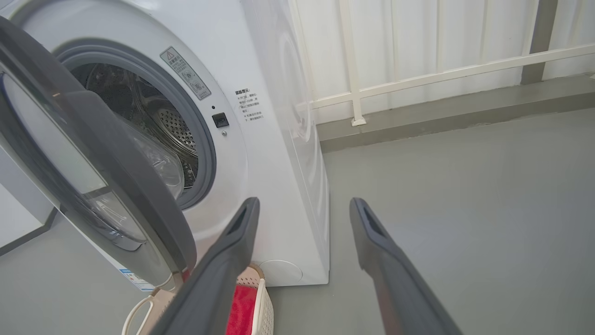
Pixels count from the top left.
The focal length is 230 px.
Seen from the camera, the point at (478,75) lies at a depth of 1.015 metres.
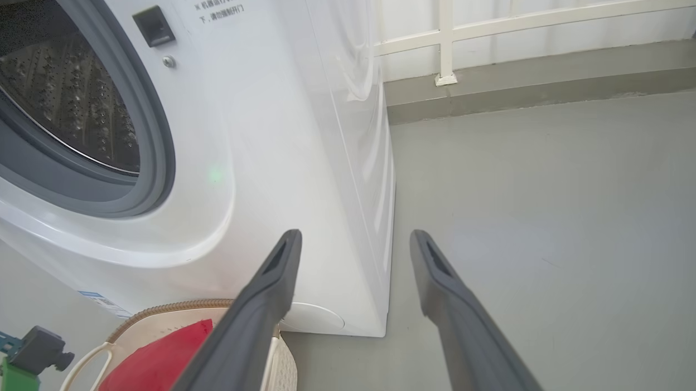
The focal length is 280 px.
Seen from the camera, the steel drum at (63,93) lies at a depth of 0.431 metres.
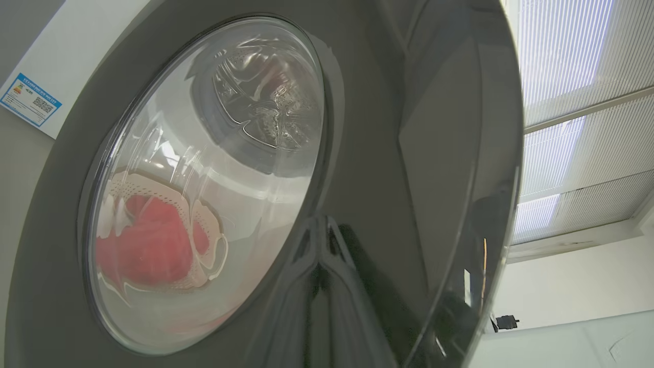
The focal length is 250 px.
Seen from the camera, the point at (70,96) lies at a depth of 0.394 metres.
